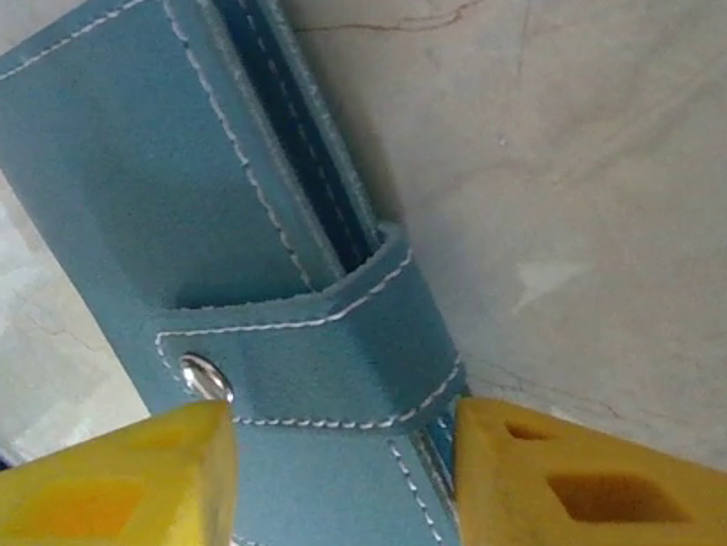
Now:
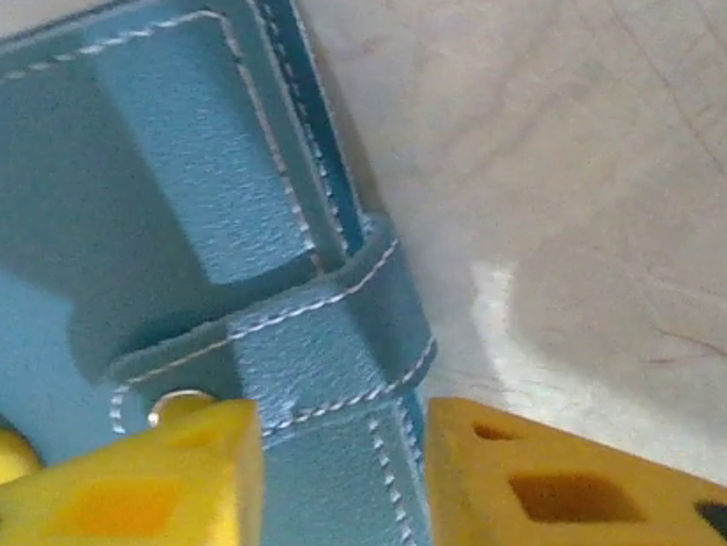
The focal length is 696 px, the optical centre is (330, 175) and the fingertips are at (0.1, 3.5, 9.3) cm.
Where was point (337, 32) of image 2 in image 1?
out of view
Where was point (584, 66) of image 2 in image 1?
out of view
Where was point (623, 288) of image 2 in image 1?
out of view
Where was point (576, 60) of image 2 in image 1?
out of view
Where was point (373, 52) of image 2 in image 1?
[465, 19]
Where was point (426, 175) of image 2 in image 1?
[525, 172]
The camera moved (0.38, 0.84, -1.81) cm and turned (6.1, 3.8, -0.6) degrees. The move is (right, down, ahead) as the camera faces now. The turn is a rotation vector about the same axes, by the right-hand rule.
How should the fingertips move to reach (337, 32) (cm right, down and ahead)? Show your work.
Same point in image 1: out of view, so can't triangulate
Depth by eye ≈ 9.6 cm
Right of the camera = (x − centre x) × depth / focal length = (337 − 330) × 9.6 / 696 = 0.1 cm
Down from the camera = (y − centre y) × depth / focal length = (32 − 175) × 9.6 / 696 = -2.0 cm
Offset = (right, down, depth) − fingertips = (0.1, -2.0, 9.6) − (0.1, 3.5, 9.3) = (0.0, -5.5, 0.3) cm
Is that point where the fingertips would close? no
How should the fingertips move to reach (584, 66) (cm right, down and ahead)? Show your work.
Same point in image 1: out of view, so can't triangulate
Depth by eye ≈ 8.0 cm
Right of the camera = (x − centre x) × depth / focal length = (584 − 330) × 8.0 / 696 = 2.9 cm
Down from the camera = (y − centre y) × depth / focal length = (66 − 175) × 8.0 / 696 = -1.3 cm
Offset = (right, down, depth) − fingertips = (2.9, -1.3, 8.0) − (0.1, 3.5, 9.3) = (2.8, -4.8, -1.3) cm
Is that point where the fingertips would close? no
